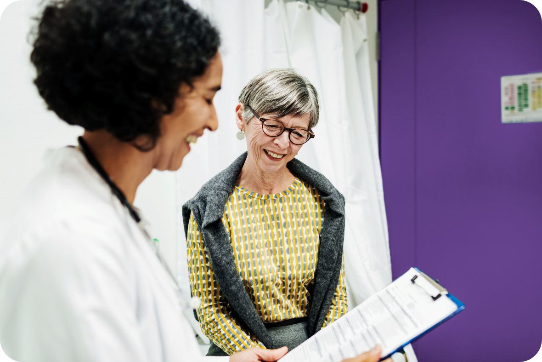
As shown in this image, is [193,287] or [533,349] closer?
[193,287]

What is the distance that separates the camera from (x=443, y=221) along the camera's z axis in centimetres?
196

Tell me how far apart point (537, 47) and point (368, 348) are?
1653 millimetres

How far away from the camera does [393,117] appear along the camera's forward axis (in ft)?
6.86

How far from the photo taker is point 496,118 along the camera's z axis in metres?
1.79

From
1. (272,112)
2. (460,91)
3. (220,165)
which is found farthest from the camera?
(460,91)

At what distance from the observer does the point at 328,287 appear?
1177 millimetres

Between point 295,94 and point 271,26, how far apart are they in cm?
76

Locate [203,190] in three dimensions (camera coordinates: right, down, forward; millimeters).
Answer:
(-210, 30, 1159)

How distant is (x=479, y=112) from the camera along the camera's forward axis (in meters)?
1.83

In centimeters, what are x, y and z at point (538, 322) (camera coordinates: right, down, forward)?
(126, 66, 176)

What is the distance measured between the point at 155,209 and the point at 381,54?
1.48m

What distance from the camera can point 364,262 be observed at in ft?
6.10

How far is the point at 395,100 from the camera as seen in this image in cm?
207

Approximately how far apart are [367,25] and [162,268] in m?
1.96

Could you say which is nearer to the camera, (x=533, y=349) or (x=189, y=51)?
(x=189, y=51)

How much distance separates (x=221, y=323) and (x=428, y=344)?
1.46 m

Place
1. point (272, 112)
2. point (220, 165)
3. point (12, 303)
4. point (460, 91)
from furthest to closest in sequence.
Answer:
point (460, 91)
point (220, 165)
point (272, 112)
point (12, 303)

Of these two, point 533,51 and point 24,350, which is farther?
point 533,51

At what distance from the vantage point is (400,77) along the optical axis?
80.3 inches

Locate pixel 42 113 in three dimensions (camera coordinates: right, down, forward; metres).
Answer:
(-0.72, -0.21, 1.18)

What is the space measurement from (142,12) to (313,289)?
37.2 inches

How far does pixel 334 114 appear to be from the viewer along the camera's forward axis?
1.81 metres
